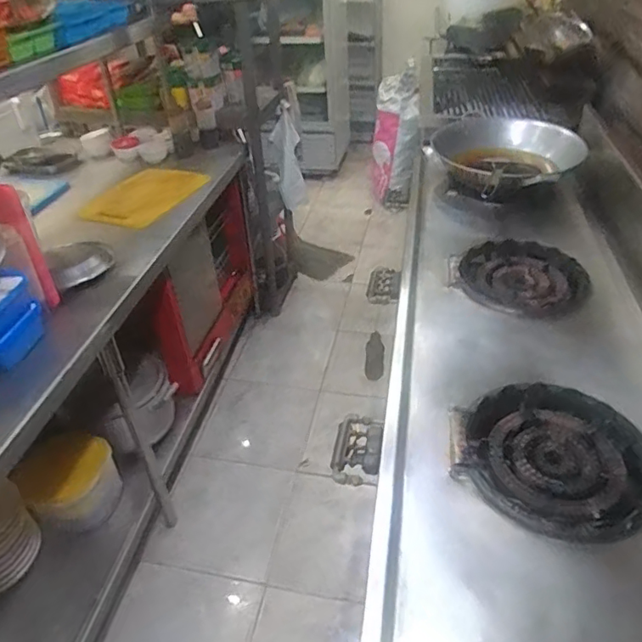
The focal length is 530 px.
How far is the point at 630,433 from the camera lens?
978mm

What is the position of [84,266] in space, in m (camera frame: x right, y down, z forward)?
(-0.570, -0.132, 1.276)

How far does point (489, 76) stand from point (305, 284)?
1293mm

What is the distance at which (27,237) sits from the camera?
3.689 feet

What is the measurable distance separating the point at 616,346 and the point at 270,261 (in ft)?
5.024

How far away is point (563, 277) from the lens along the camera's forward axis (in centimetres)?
140.4

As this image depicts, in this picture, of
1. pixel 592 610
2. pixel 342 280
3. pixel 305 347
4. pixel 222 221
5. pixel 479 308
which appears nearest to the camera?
pixel 592 610

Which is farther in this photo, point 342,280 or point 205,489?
point 342,280

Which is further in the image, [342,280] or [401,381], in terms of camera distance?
[342,280]

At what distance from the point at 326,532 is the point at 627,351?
1018 mm

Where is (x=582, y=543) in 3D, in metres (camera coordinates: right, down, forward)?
(0.404, 0.343, 0.819)

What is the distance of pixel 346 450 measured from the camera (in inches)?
40.28

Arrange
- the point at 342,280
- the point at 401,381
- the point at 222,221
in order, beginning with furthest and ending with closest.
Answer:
the point at 342,280 > the point at 222,221 > the point at 401,381

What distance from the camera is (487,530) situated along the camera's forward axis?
0.845 m

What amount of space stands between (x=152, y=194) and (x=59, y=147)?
0.559 m

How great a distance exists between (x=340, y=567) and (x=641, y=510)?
95.0cm

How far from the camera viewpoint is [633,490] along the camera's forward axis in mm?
890

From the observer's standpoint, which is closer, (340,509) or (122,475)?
(122,475)

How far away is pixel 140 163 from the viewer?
1.923 metres

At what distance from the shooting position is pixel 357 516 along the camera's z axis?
169.4 centimetres

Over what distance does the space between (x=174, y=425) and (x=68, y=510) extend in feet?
1.378

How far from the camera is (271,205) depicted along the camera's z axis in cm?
231.1

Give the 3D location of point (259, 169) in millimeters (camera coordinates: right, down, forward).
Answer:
(-249, -614, 2146)
